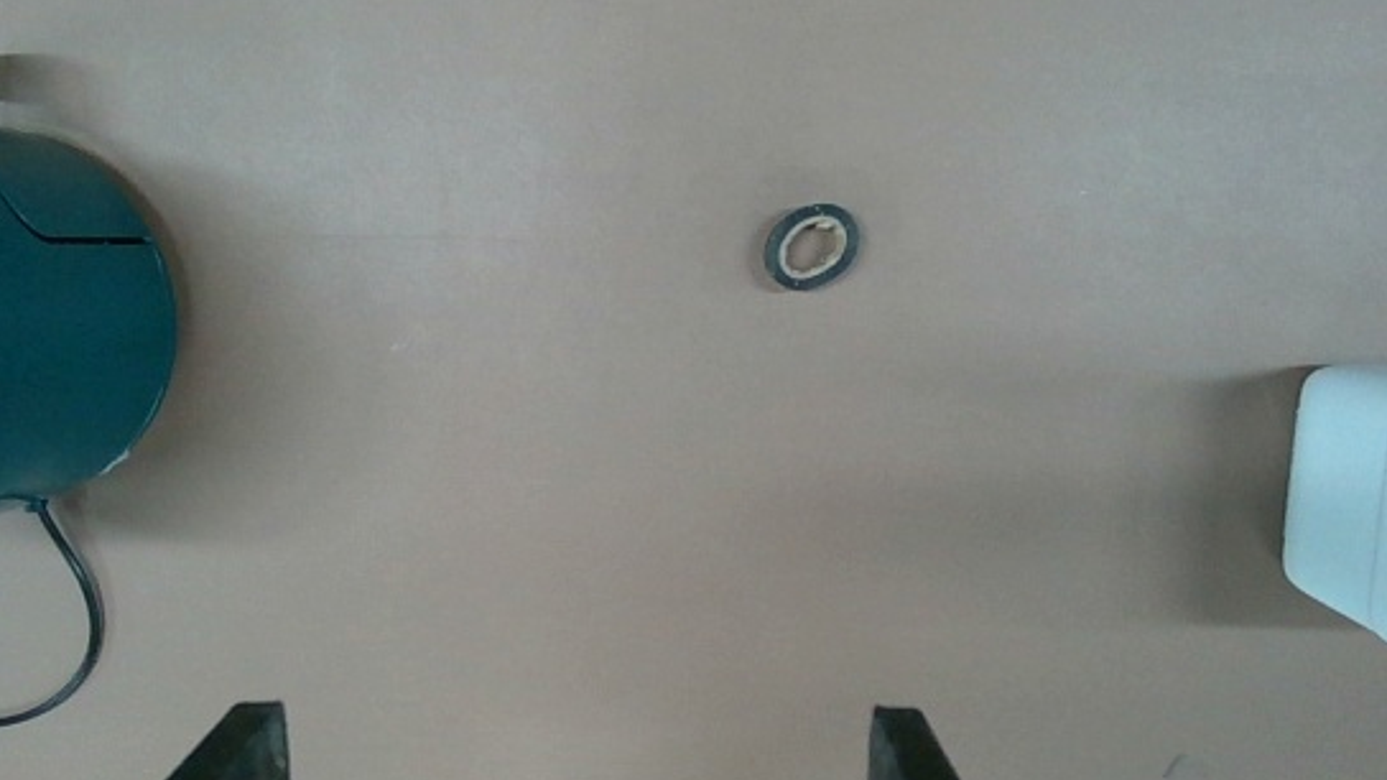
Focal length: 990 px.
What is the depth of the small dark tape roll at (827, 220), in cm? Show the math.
True size: about 5.6 cm
Opposite edges: (766, 247), (857, 247)
Apparent size = 857 - 766 = 91 px
Depth = focal length * true size / apparent size = 990 * 5.6 / 91 = 60.9 cm
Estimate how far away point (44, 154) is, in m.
0.571
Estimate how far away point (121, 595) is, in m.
0.654
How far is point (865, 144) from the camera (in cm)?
59.4
